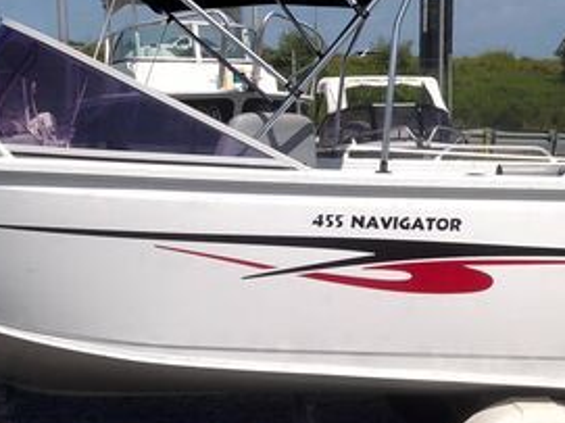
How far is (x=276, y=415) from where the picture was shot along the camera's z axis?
16.6ft

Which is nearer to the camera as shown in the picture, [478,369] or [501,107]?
[478,369]

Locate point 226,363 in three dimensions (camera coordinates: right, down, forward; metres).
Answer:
(-0.20, 0.55, 3.57)

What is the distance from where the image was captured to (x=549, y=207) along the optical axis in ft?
11.2

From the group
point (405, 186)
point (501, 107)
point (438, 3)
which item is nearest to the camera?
point (405, 186)

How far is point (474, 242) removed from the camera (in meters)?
3.43

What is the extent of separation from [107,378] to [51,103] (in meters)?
1.07

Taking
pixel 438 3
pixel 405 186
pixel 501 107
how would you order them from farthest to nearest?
pixel 501 107, pixel 438 3, pixel 405 186

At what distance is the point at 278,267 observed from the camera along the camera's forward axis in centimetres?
344

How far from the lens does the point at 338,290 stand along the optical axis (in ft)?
11.4

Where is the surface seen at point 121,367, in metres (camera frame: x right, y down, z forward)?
(-0.58, 0.57, 3.64)

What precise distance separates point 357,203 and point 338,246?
165 millimetres

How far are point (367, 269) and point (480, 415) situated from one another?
71 cm

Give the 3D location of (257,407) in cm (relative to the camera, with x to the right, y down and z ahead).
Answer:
(-13, 104, 525)

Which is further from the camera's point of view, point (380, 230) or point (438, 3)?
point (438, 3)

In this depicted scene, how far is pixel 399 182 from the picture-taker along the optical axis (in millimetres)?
3362

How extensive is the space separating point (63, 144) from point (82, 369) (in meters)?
0.85

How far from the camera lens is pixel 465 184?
3.37 meters

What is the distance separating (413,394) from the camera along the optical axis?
382 centimetres

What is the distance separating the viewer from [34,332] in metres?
3.62

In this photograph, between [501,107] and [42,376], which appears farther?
[501,107]

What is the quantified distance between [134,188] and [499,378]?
1.48 m

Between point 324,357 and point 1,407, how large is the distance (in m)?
1.43
